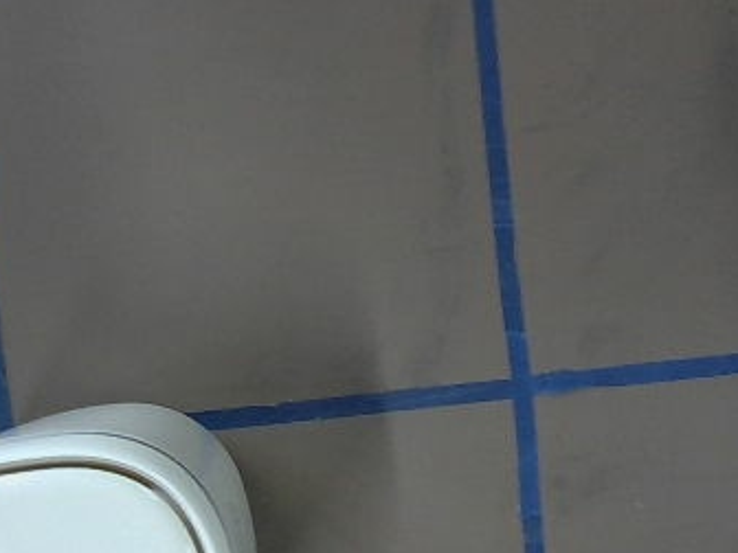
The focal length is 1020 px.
What's the range from the camera to the point at x=433, y=139 in cm? Leave out the unit.
47.7
How far is the point at x=359, y=49 from where the picture was taken in cm? Leave out the unit.
47.5
Please tell me the depth of the point at x=192, y=415 as seen from the camera. [cm] Leave out the unit.
47.6
How far is the point at x=295, y=350 to the point at x=446, y=253 in cm? Leave out the unit.
8.4
Is the camera more than 90 cm away from the point at x=446, y=253?
Nope.
